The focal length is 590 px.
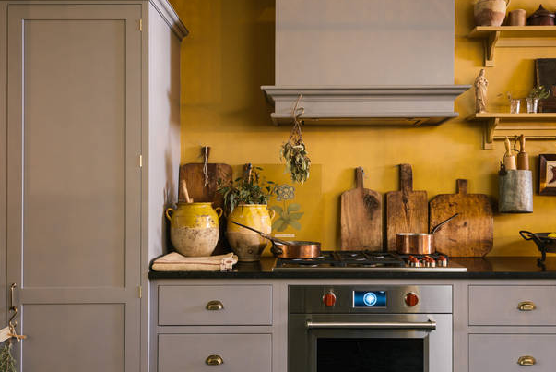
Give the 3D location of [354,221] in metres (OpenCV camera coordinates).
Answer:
(0.43, 0.20, 3.29)

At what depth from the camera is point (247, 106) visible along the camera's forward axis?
3.34 m

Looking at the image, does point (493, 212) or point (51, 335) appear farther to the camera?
point (493, 212)

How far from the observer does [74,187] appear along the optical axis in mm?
2597

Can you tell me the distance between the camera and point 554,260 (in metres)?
3.19

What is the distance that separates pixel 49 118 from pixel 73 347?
1021 millimetres

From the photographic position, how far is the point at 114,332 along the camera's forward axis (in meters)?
2.60

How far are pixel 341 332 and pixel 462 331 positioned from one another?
55cm

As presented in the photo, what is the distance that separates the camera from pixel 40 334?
8.50 ft

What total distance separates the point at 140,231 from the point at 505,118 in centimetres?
201

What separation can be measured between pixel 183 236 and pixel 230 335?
53 centimetres

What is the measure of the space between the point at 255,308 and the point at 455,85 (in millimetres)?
1444

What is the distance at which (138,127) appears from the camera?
8.57 feet

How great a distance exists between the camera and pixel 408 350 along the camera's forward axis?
2637 millimetres

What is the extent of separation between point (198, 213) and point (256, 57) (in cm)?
102

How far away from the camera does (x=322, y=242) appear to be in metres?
3.31

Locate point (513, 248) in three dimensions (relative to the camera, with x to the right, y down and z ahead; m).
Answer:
(1.33, 0.35, 3.30)

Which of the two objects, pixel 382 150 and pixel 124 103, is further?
pixel 382 150

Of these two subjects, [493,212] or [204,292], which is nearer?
[204,292]

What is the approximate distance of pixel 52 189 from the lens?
2.60 m

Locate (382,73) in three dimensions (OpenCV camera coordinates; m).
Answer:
(0.52, -0.56, 2.95)
